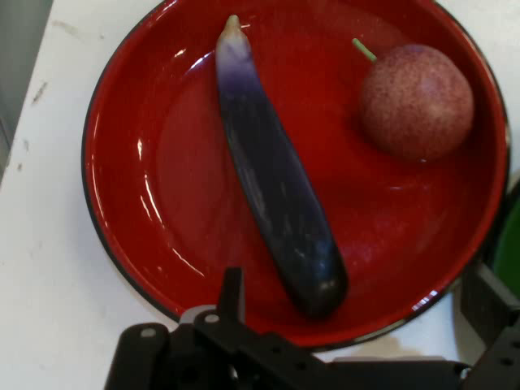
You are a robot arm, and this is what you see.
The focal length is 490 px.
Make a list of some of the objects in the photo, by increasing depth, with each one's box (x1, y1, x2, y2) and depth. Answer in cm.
- round reddish fruit: [361, 45, 474, 160], 25.7 cm
- purple eggplant: [216, 15, 349, 318], 25.9 cm
- red plate: [82, 0, 508, 347], 31.1 cm

